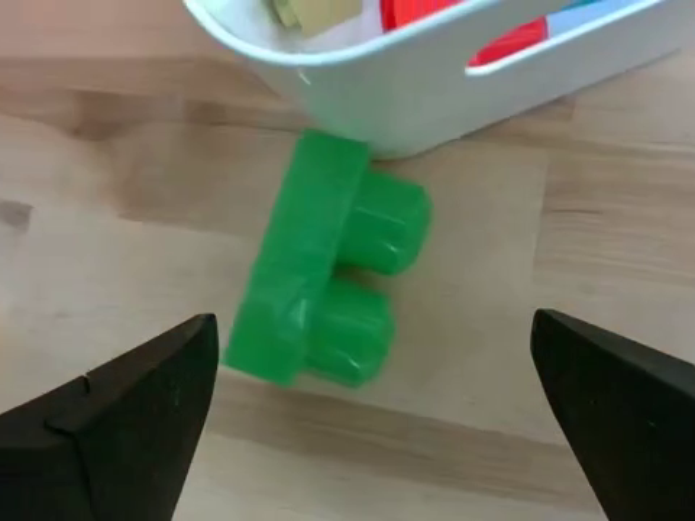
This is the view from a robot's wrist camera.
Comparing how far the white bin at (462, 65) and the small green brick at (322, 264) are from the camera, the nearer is the white bin.
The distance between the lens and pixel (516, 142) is 0.142 metres.
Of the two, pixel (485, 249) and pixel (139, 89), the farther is pixel (139, 89).
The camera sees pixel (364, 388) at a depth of 0.144 metres.
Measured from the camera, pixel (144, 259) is 0.160 metres away.
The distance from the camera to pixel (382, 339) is 0.130 metres.
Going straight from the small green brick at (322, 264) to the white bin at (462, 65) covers 0.057 metres.
